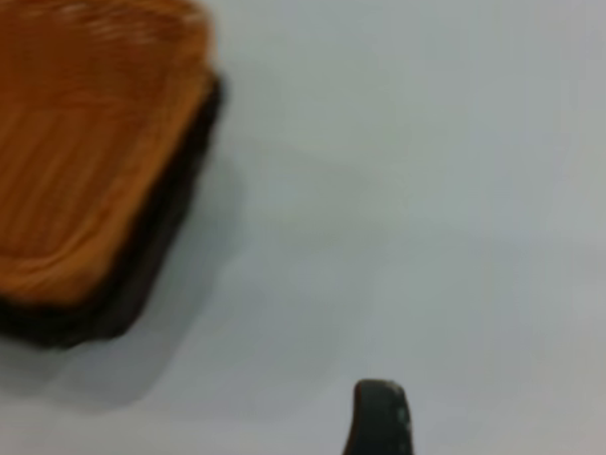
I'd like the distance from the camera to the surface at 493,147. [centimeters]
59.1cm

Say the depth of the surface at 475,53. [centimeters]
64.1cm

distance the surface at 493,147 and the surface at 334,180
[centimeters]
12.0cm

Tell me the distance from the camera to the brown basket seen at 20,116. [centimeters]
55.7cm

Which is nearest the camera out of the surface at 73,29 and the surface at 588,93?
the surface at 73,29

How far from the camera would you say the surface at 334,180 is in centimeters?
57.8cm

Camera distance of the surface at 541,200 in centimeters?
56.5cm

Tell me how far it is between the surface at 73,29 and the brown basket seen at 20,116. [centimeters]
8.5cm

